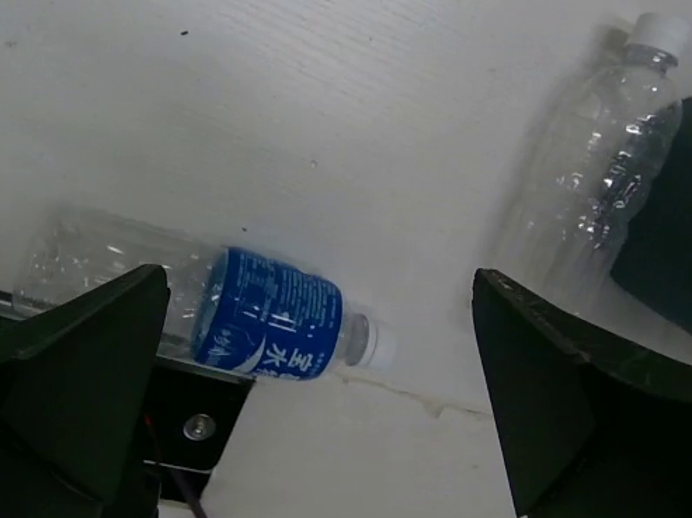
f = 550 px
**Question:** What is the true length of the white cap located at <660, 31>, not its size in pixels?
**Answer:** 29 mm

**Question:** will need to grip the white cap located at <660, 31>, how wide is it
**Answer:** 19 mm

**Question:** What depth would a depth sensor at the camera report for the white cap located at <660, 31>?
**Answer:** 313 mm

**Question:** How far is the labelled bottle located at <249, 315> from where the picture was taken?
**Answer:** 289 mm

